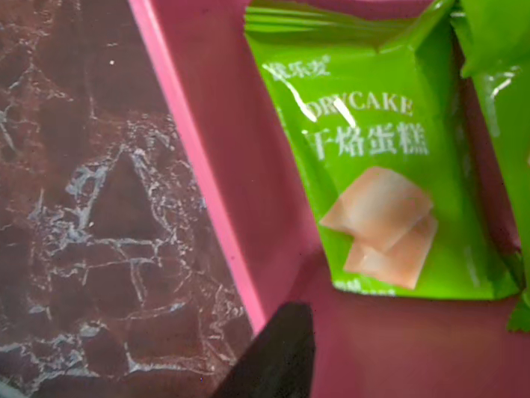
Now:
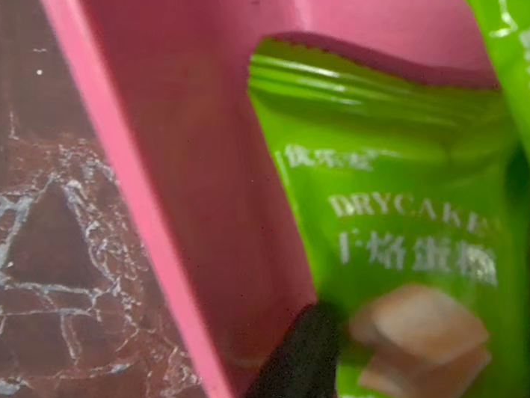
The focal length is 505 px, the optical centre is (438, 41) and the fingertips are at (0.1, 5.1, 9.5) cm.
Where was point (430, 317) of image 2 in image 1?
[385, 185]
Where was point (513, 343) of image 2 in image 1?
[452, 209]
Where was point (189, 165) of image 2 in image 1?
[214, 104]
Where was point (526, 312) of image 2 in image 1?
[456, 178]
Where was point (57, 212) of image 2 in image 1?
[127, 176]
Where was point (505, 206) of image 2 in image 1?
[424, 86]
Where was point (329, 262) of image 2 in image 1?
[311, 161]
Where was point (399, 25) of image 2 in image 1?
out of view
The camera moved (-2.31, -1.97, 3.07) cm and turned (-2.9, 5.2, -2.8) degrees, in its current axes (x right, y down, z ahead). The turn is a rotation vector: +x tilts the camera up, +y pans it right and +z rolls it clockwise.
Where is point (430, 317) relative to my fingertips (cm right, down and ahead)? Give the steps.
Same point in image 1: (385, 185)
Lens distortion: small
With the camera's turn undone = (385, 185) rotated by (2.9, -5.2, 2.8) degrees = (333, 156)
Parallax in y = 156 - 317 = -161 px
Pixels from centre = 156 - 41 = 115 px
Depth = (focal length * move down - pixels from centre * move ahead) / parallax = (505 * (-1.97) - 115 * 3.07) / (-161) = (-994.85 - 353.05) / (-161) = -1347.9 / (-161) = 8.4 cm
Right of the camera ≈ -0.1 cm
Down from the camera ≈ 4.3 cm
Offset = (right, down, depth) - fingertips = (-0.1, 4.3, 8.4) - (0.1, 5.1, 9.5) = (-0.2, -0.8, -1.1) cm
Is that point where the fingertips would close? maybe
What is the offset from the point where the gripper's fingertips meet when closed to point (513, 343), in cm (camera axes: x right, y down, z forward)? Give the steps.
Same point in image 1: (452, 209)
Lens distortion: small
With the camera's turn undone = (452, 209) rotated by (2.9, -5.2, 2.8) degrees = (399, 181)
Parallax in y = 181 - 343 = -162 px
Pixels from centre = 181 - 41 = 140 px
Depth = (focal length * move down - pixels from centre * move ahead) / parallax = (505 * (-1.97) - 140 * 3.07) / (-162) = (-994.85 - 429.8) / (-162) = -1424.65 / (-162) = 8.8 cm
Right of the camera ≈ 1.3 cm
Down from the camera ≈ 4.9 cm
Offset = (right, down, depth) - fingertips = (1.3, 4.9, 8.8) - (0.1, 5.1, 9.5) = (1.2, -0.2, -0.7) cm
Is that point where the fingertips would close? yes
